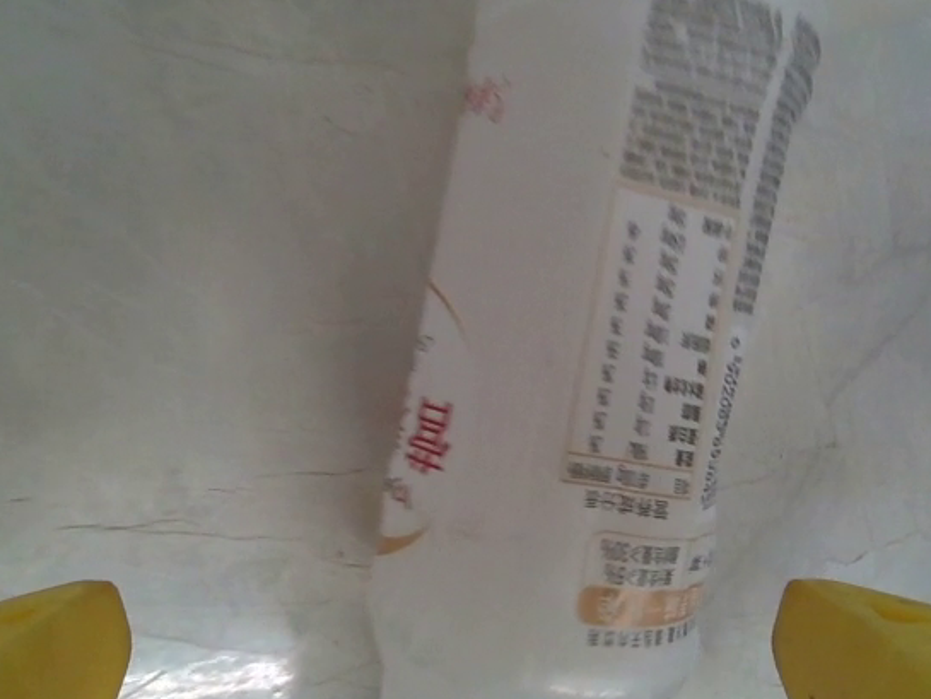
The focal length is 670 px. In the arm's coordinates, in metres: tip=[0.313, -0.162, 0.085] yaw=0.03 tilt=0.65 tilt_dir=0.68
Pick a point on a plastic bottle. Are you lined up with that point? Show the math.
Plastic bottle: at (638, 93)
Where the gripper would land if it went straight down: (396, 579)
Offset right in the image ≈ 0.031 m
Offset up in the image ≈ 0.074 m
Image right, in the arm's axes = (cos(yaw), sin(yaw)) = (cos(0.03), sin(0.03)) = (1.000, 0.030)
Image up, in the arm's axes = (-sin(yaw), cos(yaw)) = (-0.030, 1.000)
Move = offset right × image right + offset up × image up = 0.031 × (1.000, 0.030) + 0.074 × (-0.030, 1.000) = (0.029, 0.075) m
New position = tip + move = (0.313, -0.162) + (0.029, 0.075) = (0.342, -0.087) m
Distance to move = √(0.029² + 0.075²) = 0.080 m
Lined up (within 0.02 m)? 0.080 ≥ 0.02, so no
